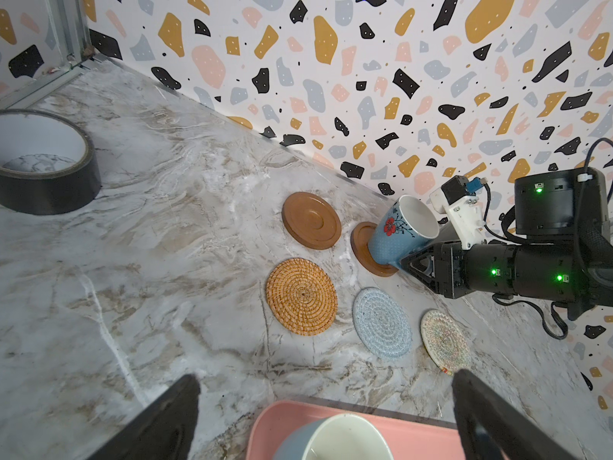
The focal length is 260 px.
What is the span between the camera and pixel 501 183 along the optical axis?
59.1 centimetres

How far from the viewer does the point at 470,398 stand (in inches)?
2.97

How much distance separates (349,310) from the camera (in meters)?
0.381

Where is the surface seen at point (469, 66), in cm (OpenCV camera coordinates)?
(28.5, -26.4, 44.2)

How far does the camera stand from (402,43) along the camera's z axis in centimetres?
43.1

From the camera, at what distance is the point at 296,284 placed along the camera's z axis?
14.27 inches

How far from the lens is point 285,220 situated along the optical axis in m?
0.420

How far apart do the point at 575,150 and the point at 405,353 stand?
56.0cm

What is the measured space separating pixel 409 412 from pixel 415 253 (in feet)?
0.676

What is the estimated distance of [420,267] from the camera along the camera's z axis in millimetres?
391

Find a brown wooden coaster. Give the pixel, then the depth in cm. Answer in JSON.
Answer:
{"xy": [362, 247], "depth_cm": 45.9}

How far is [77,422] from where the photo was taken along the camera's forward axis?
21.3 cm

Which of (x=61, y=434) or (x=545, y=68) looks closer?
(x=61, y=434)

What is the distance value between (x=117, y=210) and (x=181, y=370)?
0.194 meters

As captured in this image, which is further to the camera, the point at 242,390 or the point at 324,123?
the point at 324,123

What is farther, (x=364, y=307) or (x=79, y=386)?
(x=364, y=307)

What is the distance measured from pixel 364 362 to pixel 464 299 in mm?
305

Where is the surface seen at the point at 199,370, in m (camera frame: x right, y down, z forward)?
(-0.108, 0.134, 0.264)
